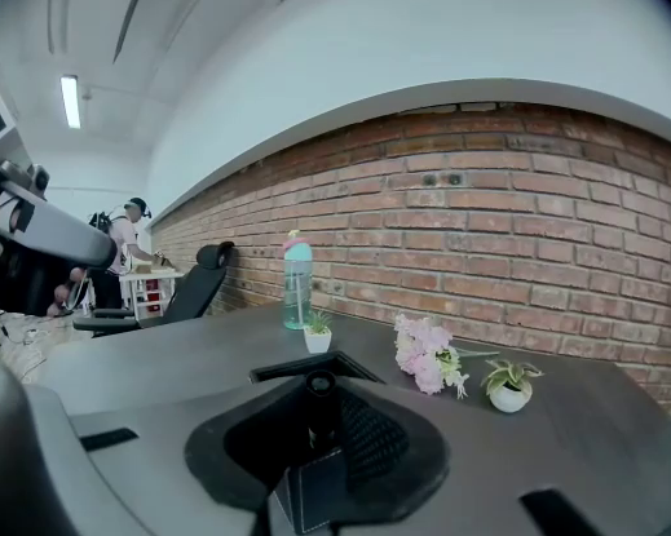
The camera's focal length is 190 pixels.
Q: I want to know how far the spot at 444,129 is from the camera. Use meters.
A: 0.490 m
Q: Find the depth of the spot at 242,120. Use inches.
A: 31.7 in
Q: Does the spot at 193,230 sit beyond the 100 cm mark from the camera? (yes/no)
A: yes
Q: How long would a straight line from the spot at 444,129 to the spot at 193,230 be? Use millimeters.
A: 1845 mm
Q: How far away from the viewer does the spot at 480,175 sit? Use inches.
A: 17.8 in
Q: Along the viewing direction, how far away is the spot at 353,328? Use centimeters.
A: 55.9 cm
